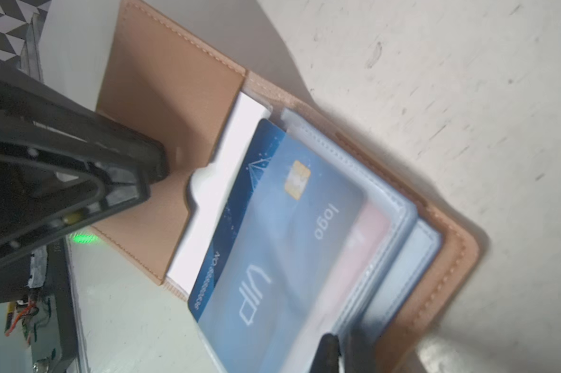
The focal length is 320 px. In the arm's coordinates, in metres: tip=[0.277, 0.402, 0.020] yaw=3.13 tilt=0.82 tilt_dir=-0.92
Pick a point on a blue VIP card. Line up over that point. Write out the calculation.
Blue VIP card: at (295, 204)
Spot straight below the gripper: (336, 334)
Offset right in the picture ~ -0.007 m
Offset up in the picture ~ 0.040 m
Picture right, in the arm's axes = (cos(yaw), sin(yaw)) = (cos(3.13), sin(3.13)) = (-1.000, 0.012)
Picture up, in the arm's axes = (-sin(yaw), cos(yaw)) = (-0.012, -1.000)
Move = offset right * picture right + offset up * picture up = -0.007 * (-1.000, 0.012) + 0.040 * (-0.012, -1.000) = (0.007, -0.040) m
New position = tip + move = (0.277, 0.402) + (0.007, -0.040) = (0.284, 0.362) m
Length of the move = sqrt(0.007**2 + (-0.040)**2) = 0.041 m
Lined up to begin with (within 0.02 m)? 0.041 >= 0.02, so no
